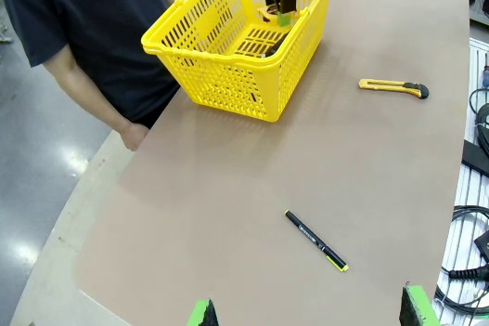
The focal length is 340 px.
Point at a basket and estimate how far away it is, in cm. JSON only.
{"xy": [211, 38], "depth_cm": 64.5}
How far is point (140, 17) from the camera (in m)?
0.641
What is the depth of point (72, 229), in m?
1.544
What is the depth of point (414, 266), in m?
0.489
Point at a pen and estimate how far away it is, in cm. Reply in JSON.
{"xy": [327, 250], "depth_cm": 50.6}
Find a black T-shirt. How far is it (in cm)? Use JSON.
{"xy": [97, 12], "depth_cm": 56.7}
